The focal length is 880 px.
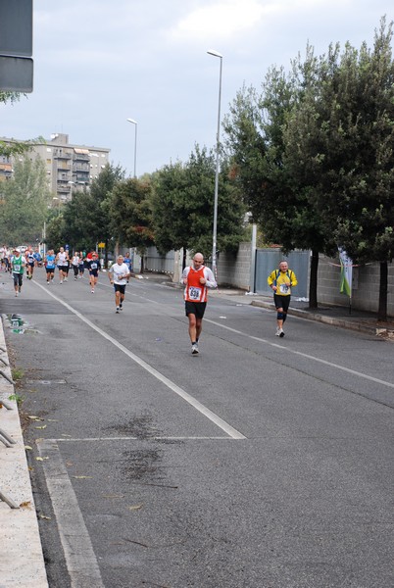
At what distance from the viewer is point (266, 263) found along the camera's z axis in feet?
130

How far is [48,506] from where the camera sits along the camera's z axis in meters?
5.84

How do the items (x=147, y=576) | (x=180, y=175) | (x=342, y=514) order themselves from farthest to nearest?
(x=180, y=175) > (x=342, y=514) > (x=147, y=576)

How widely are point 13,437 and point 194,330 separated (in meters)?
7.93

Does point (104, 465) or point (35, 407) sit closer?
point (104, 465)

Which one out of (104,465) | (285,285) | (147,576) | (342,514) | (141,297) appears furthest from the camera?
(141,297)

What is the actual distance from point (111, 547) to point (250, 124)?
2445cm

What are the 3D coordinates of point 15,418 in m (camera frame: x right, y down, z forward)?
(-1.69, 1.16, 8.17)

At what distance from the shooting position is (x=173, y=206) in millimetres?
47250

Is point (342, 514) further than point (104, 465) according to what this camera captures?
No

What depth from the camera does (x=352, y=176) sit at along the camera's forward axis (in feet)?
70.9

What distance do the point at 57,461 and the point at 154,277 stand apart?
174 feet

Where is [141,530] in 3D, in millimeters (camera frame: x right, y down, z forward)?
(-339, 1450, 5395)

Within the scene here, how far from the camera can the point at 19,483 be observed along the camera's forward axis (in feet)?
19.6

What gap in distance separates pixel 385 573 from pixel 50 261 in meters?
39.1

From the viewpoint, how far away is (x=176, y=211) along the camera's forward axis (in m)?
47.3

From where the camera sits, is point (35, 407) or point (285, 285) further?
point (285, 285)

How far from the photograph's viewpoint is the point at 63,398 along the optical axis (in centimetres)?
1017

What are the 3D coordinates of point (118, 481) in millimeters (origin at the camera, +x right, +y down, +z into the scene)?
(-586, 1393, 6539)

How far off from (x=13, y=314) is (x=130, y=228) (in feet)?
137

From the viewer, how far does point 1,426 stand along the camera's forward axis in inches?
305

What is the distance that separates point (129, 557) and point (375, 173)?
693 inches

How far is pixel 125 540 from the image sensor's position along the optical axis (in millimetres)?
5219
